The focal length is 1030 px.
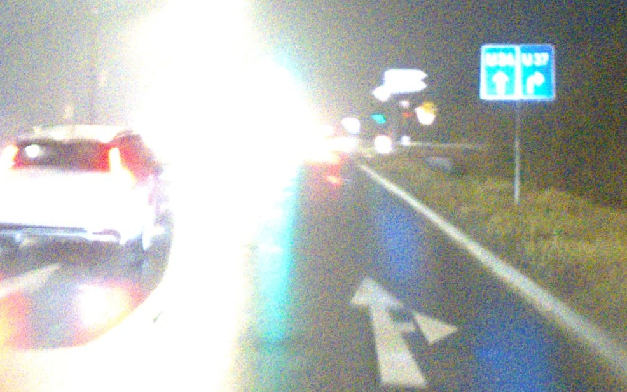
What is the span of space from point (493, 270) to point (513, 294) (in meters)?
1.92

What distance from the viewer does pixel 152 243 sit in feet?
38.0

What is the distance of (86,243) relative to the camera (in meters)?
10.8

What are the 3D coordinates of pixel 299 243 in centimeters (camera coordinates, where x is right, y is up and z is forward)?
(-20, -62, 1419)

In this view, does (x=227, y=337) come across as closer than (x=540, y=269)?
Yes

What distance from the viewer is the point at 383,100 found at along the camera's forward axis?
7093 centimetres

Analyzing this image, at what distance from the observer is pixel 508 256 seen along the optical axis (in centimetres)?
1271

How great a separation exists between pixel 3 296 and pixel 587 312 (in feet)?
16.5

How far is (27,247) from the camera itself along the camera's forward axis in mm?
10810

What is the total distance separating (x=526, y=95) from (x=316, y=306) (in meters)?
10.1

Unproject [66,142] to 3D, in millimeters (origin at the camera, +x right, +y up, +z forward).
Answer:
(-2698, 552, 11053)

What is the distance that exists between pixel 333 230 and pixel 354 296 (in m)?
6.60

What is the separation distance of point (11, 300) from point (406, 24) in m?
61.4

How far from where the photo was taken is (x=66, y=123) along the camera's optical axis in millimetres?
10759

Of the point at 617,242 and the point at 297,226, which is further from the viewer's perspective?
the point at 297,226

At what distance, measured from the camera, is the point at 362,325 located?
8.54 meters

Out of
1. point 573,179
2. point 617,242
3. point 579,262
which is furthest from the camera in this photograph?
point 573,179

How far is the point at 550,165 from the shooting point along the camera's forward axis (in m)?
27.4

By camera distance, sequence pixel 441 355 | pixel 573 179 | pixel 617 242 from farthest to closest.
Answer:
pixel 573 179
pixel 617 242
pixel 441 355

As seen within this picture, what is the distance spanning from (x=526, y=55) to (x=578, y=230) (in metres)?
4.75

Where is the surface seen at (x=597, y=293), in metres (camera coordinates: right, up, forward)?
(2.47, -0.80, 9.31)

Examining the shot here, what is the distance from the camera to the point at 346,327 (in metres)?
8.35

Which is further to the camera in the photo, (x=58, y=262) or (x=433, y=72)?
(x=433, y=72)
